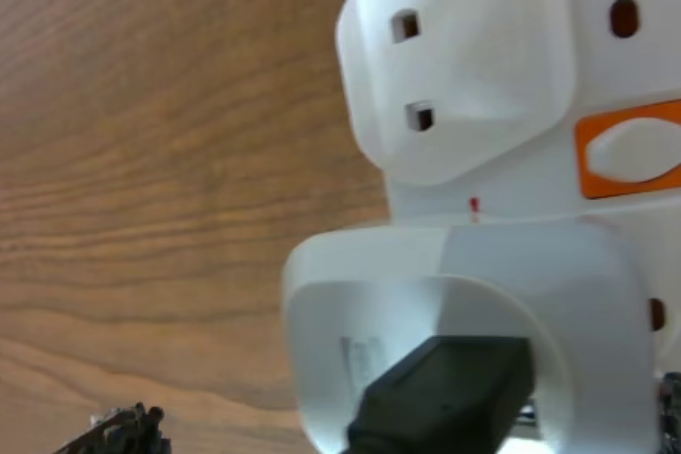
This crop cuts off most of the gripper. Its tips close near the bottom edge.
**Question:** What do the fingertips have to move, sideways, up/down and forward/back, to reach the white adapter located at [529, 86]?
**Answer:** Right 2.6 cm, then up 6.1 cm, then forward 2.3 cm.

